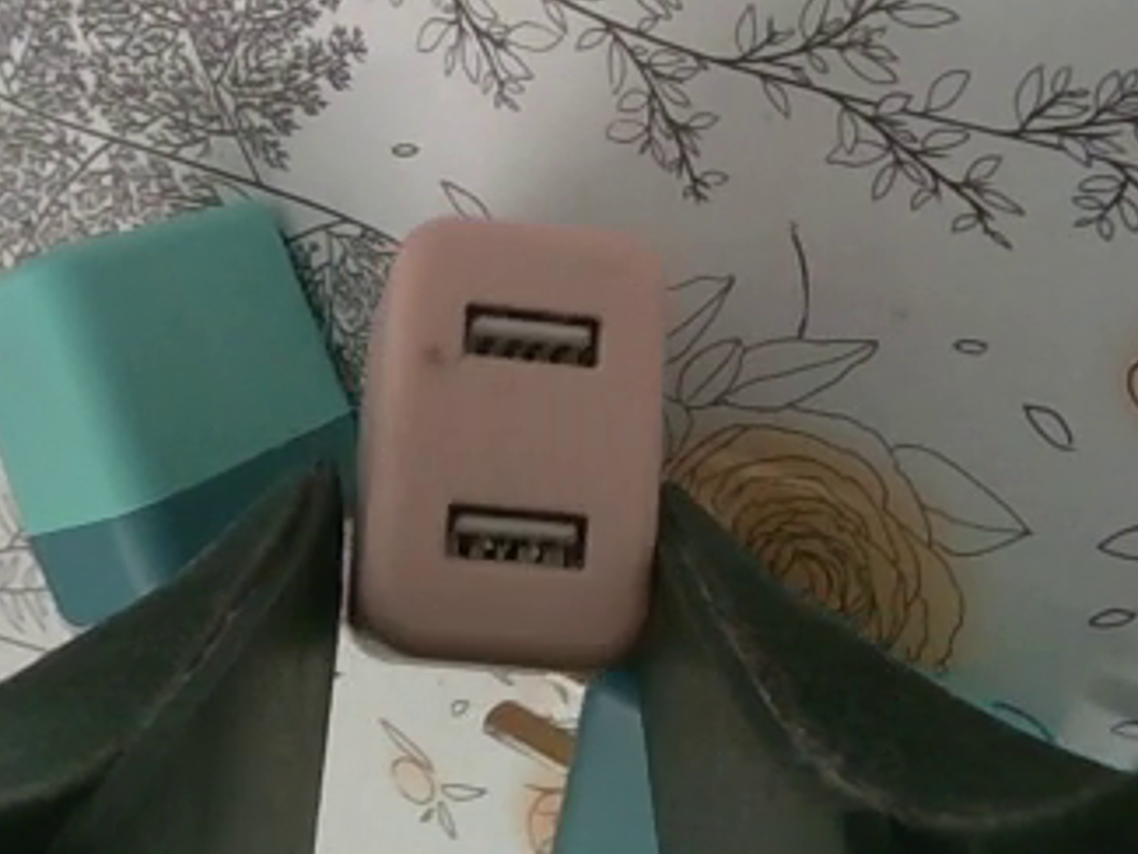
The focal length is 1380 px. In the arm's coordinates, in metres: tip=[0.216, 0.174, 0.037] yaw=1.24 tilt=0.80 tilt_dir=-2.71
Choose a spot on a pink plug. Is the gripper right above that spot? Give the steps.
Pink plug: pixel (502, 372)
Where the gripper would land: (610, 430)
Error right in the picture ≈ 0.012 m (measured parallel to the ground, though from here the point appears left of the landing spot)
Error up in the picture ≈ 0.022 m
Picture right, in the arm's axes = (cos(yaw), sin(yaw)) = (cos(1.24), sin(1.24)) = (0.325, 0.946)
Picture up, in the arm's axes = (-sin(yaw), cos(yaw)) = (-0.946, 0.325)
Move = error right × picture right + error up × picture up = 0.012 × (0.325, 0.946) + 0.022 × (-0.946, 0.325) = (-0.017, 0.019) m
Target = tip + move = (0.216, 0.174) + (-0.017, 0.019) = (0.199, 0.193) m
Distance to move = √((-0.017)² + 0.019²) = 0.025 m
Lined up (within 0.02 m)? 0.025 ≥ 0.02, so no
